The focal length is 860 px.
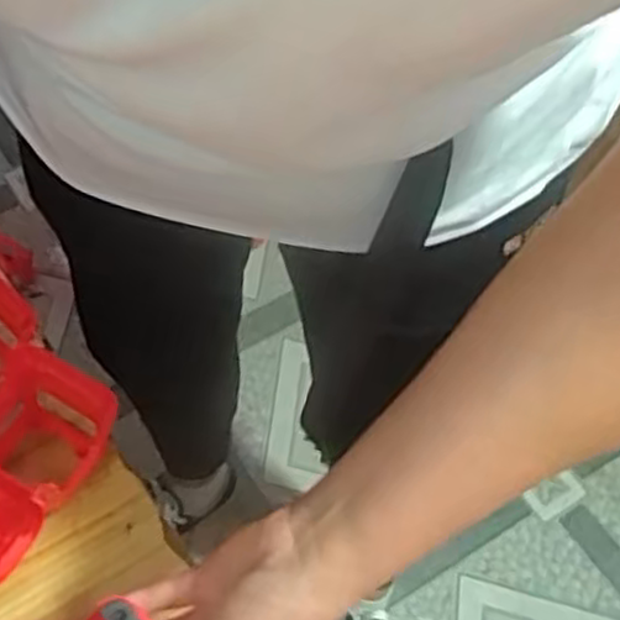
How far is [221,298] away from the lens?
1.132 m

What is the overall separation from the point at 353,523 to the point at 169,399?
2.486 feet

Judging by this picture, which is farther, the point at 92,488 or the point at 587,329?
the point at 92,488

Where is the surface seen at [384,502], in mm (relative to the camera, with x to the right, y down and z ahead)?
(29, 77, 350)

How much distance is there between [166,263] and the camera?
44.32 inches

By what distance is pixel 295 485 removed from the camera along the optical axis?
121.0 cm

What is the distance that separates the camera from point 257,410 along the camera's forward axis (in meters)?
1.269

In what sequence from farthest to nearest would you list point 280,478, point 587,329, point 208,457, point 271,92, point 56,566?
point 280,478 > point 208,457 > point 56,566 > point 587,329 > point 271,92

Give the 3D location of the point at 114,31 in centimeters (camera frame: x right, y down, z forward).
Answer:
(-5.0, -7.1, 22.0)

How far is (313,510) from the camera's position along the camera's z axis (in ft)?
1.243

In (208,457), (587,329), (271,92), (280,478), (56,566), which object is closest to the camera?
(271,92)

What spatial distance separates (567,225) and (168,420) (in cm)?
81.8

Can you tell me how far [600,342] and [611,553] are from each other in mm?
1041

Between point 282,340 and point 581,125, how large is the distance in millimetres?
914

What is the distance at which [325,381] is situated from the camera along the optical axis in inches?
26.17

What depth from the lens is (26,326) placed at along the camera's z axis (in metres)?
0.568

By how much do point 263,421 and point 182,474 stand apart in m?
0.226

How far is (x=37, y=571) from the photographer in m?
0.557

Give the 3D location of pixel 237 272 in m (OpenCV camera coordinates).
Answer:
(-0.096, -0.048, 1.128)

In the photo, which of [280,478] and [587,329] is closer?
[587,329]

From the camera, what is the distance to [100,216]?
1118 millimetres

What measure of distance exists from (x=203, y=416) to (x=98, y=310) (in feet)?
0.649
